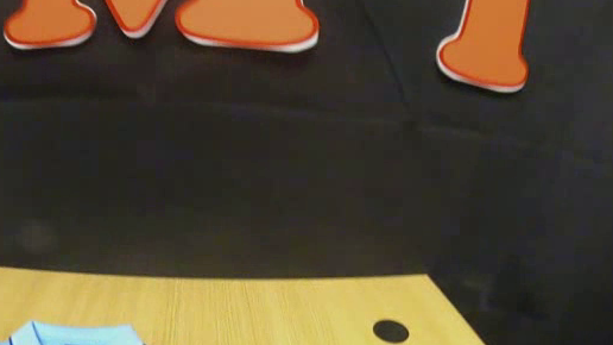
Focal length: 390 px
camera-to-point (40, 287) distance: 42 centimetres
spatial distance point (128, 71) to point (303, 98): 20 centimetres
closer to camera (point (172, 98) vs point (537, 100)): point (172, 98)
point-to-point distance point (84, 320)–point (40, 287): 11 centimetres
point (303, 98) distance from viewpoint: 44 centimetres
